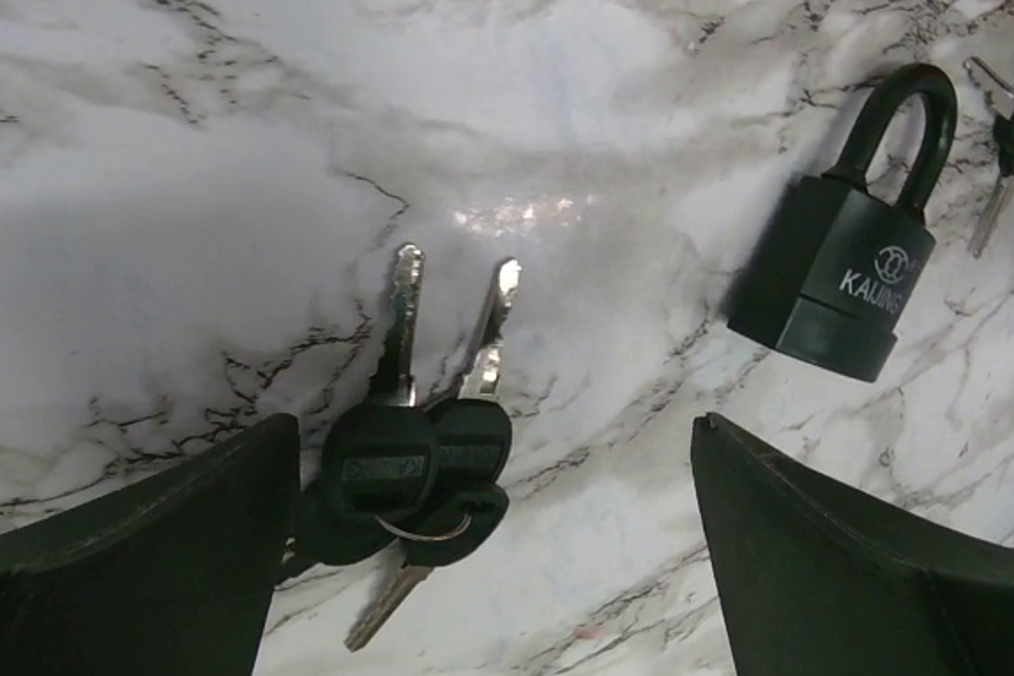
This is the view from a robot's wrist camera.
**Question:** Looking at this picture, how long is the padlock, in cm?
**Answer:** 8.6 centimetres.

